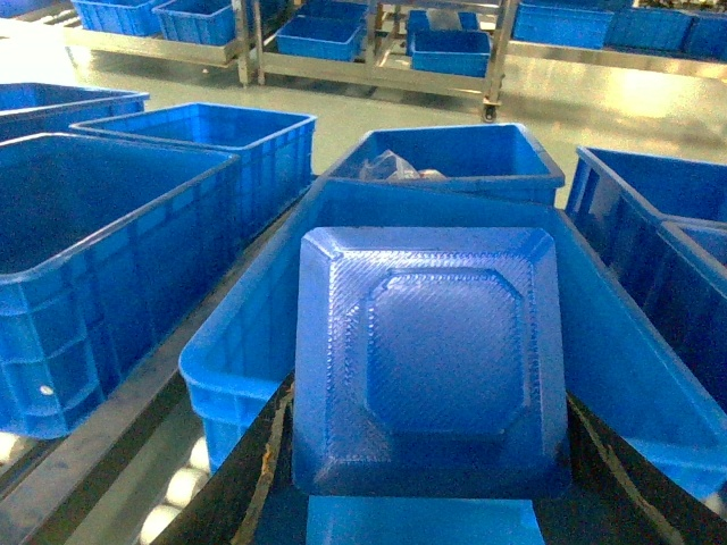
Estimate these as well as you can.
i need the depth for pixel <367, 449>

The range from the camera to pixel <367, 449> is 6.8 cm.

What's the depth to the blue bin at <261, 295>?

From the viewpoint of this photo, the blue bin at <261, 295> is 37.1 cm away.

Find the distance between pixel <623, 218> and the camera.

Seen from the camera, pixel <623, 218> lies at a depth of 71.6 cm.

